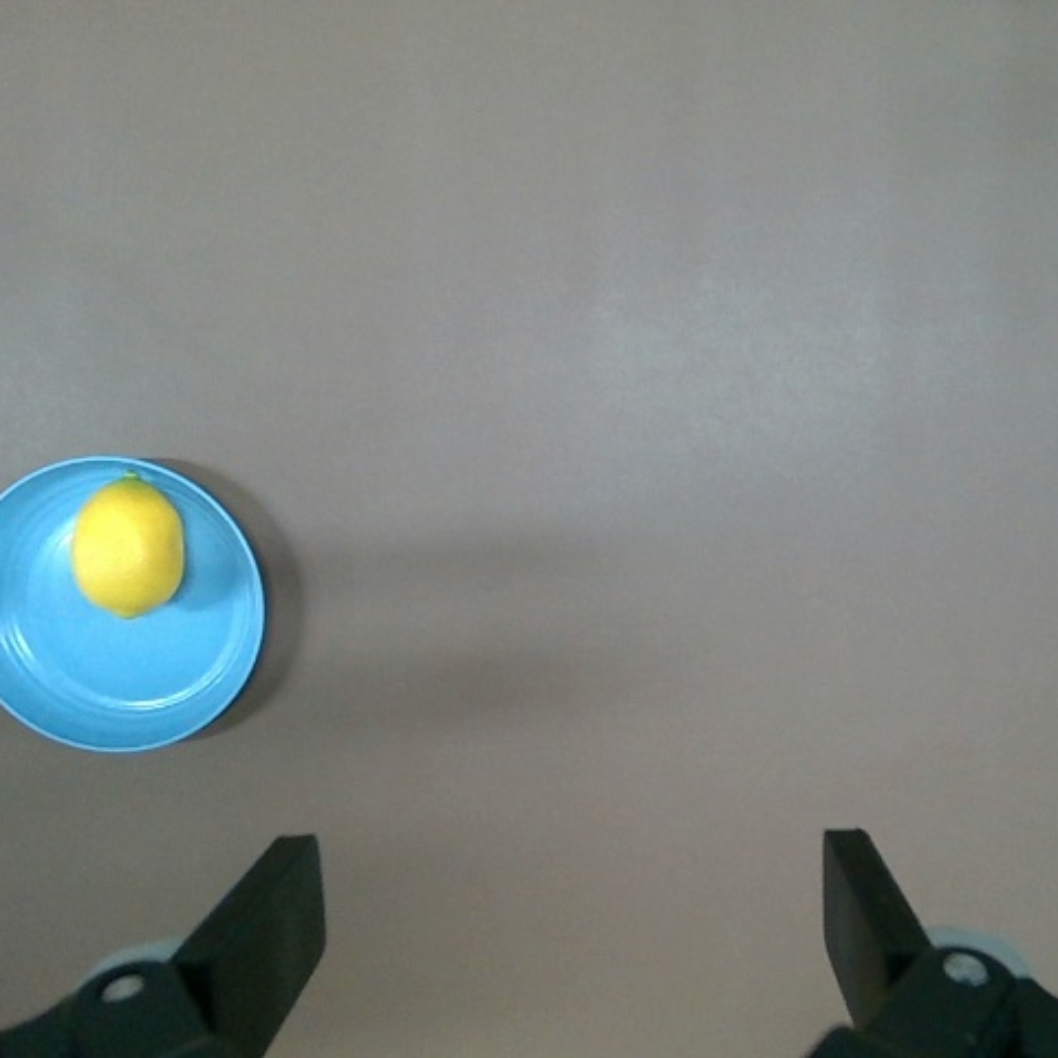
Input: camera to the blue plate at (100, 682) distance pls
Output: 577 millimetres
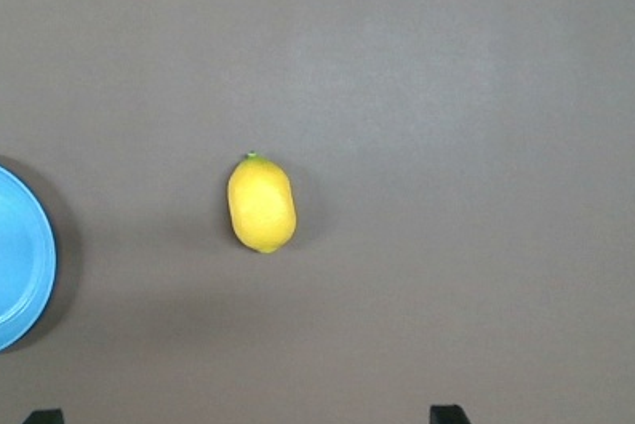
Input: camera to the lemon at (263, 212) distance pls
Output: 539 millimetres
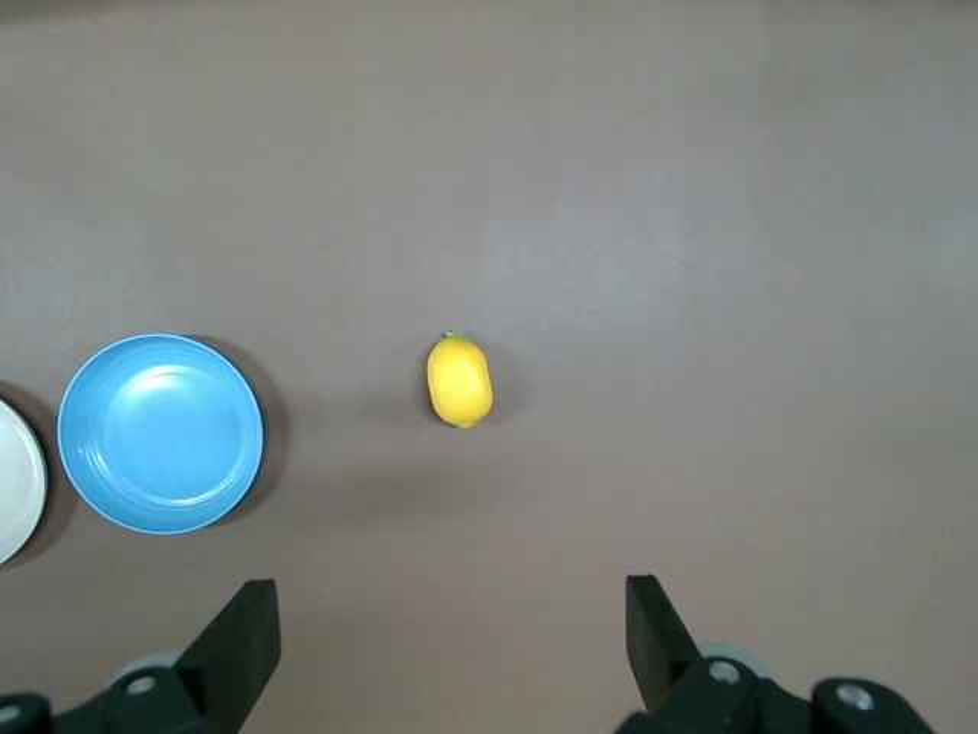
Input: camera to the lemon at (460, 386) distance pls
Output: 537 millimetres
